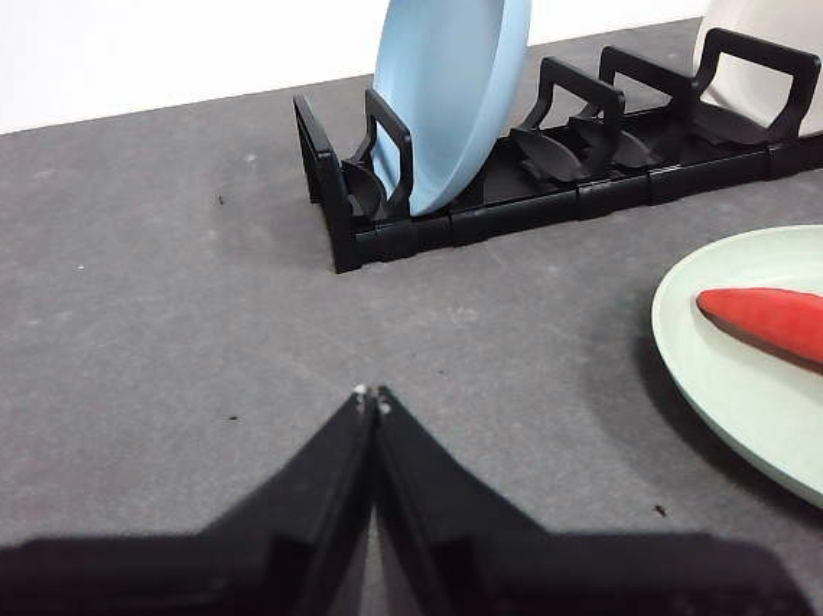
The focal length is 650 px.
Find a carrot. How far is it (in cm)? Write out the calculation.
Location: (780, 319)
Edges: (756, 342), (772, 288)
Size in pixels = √((772 - 756)² + (342 - 288)²) = 56 px
Real size ≈ 2.7 cm
Depth = focal length × real size / size in pixels = 650 × 2.7 / 56 = 31.3 cm
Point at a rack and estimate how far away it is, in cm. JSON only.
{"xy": [602, 163], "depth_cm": 42.2}
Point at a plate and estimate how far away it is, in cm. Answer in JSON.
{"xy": [458, 15], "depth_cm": 42.2}
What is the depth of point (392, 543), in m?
0.101
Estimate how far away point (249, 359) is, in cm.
34.0
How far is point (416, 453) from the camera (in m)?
0.099
